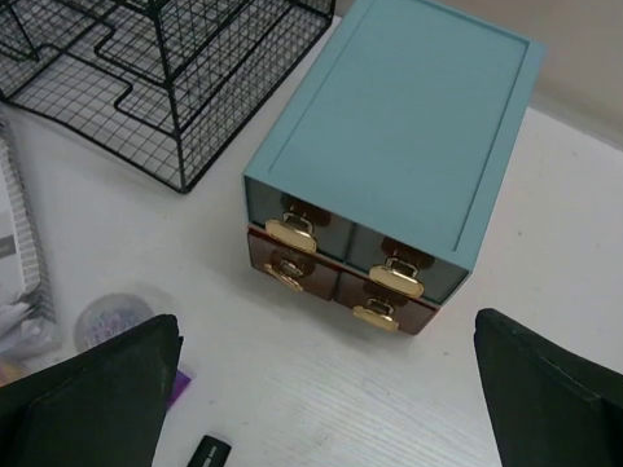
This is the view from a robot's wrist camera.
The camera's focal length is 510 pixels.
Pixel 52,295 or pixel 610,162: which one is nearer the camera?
pixel 52,295
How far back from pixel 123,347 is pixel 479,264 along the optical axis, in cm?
37.3 cm
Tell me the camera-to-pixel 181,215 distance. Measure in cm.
49.0 cm
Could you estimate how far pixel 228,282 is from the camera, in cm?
46.2 cm
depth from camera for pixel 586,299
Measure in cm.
47.7 cm
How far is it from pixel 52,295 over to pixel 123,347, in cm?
37.7 cm
